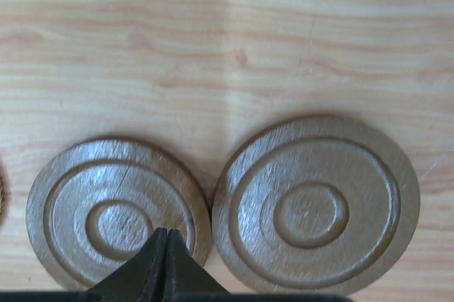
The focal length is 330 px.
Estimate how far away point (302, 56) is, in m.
0.159
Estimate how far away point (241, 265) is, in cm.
19.3
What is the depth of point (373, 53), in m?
0.156
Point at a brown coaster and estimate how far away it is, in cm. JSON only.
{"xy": [316, 209], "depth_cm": 17.7}
